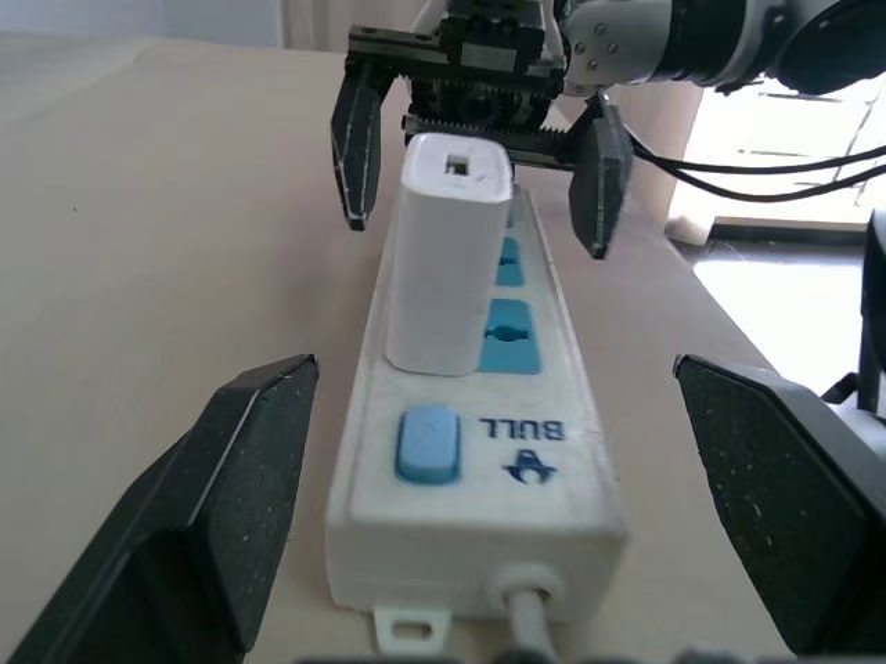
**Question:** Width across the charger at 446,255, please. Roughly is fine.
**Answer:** 22 mm

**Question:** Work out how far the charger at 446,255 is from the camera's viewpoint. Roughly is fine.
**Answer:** 112 mm

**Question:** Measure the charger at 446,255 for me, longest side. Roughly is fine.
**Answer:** 57 mm

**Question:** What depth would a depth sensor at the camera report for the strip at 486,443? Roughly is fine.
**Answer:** 115 mm

